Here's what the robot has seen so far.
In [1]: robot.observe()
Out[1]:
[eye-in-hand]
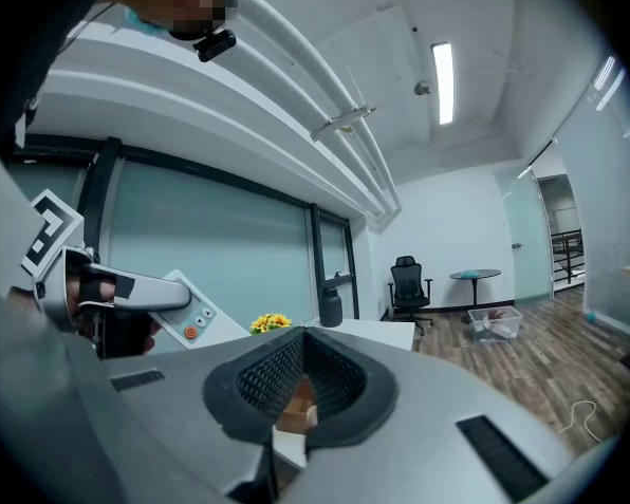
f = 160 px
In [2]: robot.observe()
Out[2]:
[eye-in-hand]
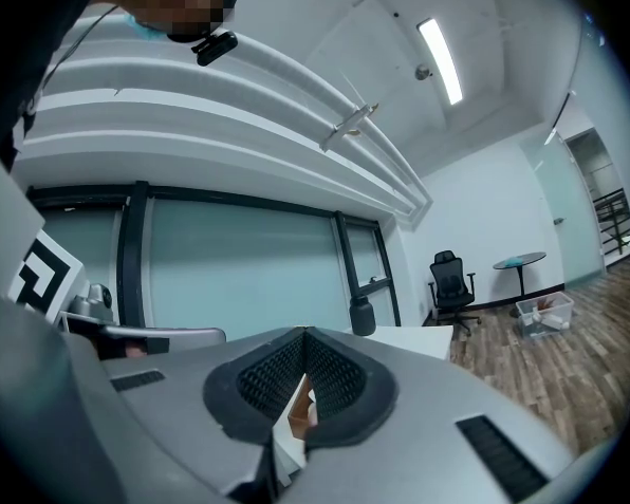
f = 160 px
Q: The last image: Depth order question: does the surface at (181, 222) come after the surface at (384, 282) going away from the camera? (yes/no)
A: No.
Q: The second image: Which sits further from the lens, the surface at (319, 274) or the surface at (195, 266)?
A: surface at (319, 274)
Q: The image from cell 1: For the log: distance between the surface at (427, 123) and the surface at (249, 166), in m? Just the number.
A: 3.08
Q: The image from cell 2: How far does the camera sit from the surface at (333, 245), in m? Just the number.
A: 1.68
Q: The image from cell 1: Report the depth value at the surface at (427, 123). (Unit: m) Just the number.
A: 1.99
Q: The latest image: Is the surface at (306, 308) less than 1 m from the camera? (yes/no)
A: No.
